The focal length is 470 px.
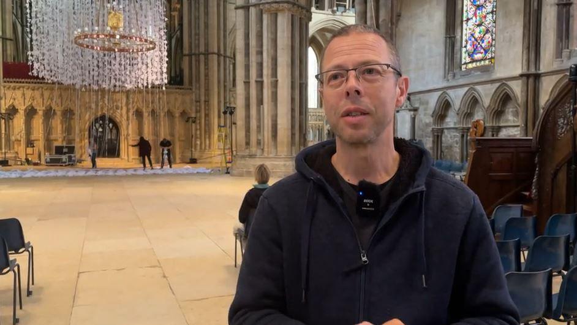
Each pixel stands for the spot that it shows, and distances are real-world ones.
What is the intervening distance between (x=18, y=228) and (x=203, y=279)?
2.02 meters

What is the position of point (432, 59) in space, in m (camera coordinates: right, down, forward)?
(6.70, -4.79, 22.03)

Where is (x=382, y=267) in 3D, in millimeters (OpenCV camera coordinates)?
(255, 283, 1286)

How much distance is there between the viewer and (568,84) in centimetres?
702

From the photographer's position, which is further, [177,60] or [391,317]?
[177,60]

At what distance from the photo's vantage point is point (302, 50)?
60.1 feet

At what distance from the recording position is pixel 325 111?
140 centimetres

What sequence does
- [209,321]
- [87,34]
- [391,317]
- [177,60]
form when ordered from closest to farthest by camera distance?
1. [391,317]
2. [209,321]
3. [87,34]
4. [177,60]

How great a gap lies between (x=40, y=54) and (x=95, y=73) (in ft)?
7.65

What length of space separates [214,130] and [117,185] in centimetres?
1288

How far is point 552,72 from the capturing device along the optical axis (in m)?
15.6

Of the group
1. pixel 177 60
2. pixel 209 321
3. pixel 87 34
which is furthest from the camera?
pixel 177 60

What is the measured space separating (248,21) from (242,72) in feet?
6.42

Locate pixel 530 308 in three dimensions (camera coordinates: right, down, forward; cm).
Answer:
(163, 98, 319)

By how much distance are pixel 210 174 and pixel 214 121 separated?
9140 millimetres

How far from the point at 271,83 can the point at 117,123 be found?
1232 cm

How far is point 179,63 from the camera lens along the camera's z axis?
103ft

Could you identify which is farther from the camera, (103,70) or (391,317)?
(103,70)

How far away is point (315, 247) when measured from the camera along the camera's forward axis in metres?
1.32

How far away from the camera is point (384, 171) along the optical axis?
56.0 inches

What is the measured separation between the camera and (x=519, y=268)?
160 inches

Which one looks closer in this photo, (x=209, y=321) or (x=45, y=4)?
(x=209, y=321)

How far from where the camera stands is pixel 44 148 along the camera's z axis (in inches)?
959
